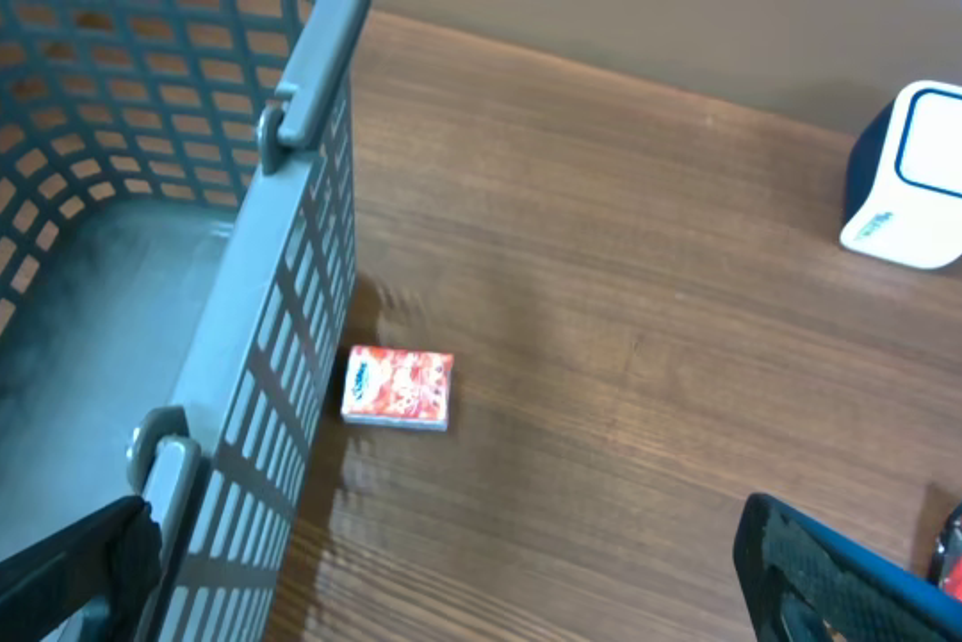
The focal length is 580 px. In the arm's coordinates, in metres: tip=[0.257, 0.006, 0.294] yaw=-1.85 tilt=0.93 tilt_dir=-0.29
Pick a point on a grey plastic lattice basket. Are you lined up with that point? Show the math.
Grey plastic lattice basket: at (116, 261)
Spot straight below the gripper: (435, 596)
Error right in the image ≈ -0.250 m
Error up in the image ≈ 0.228 m
Image right, in the arm's axes = (cos(yaw), sin(yaw)) = (cos(-1.85), sin(-1.85)) = (-0.276, -0.961)
Image up, in the arm's axes = (-sin(yaw), cos(yaw)) = (0.961, -0.276)
Move = error right × image right + error up × image up = -0.250 × (-0.276, -0.961) + 0.228 × (0.961, -0.276) = (0.288, 0.177) m
Goal = tip + move = (0.257, 0.006) + (0.288, 0.177) = (0.545, 0.183) m
Distance to move = √(0.288² + 0.177²) = 0.338 m
Lined up (within 0.02 m)? 0.338 ≥ 0.02, so no
